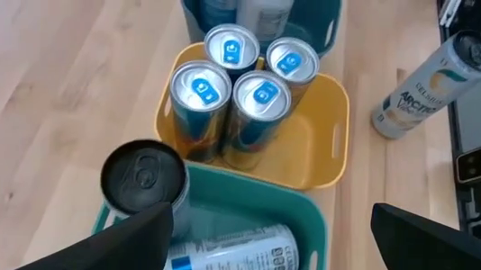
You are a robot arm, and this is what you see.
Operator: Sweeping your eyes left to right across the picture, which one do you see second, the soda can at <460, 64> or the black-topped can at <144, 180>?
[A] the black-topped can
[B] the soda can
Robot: [B] the soda can
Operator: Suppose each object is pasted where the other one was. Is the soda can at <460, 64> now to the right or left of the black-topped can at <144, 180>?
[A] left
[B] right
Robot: [A] left
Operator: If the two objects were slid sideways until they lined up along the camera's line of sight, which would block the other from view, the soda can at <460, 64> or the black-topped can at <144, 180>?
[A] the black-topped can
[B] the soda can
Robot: [A] the black-topped can
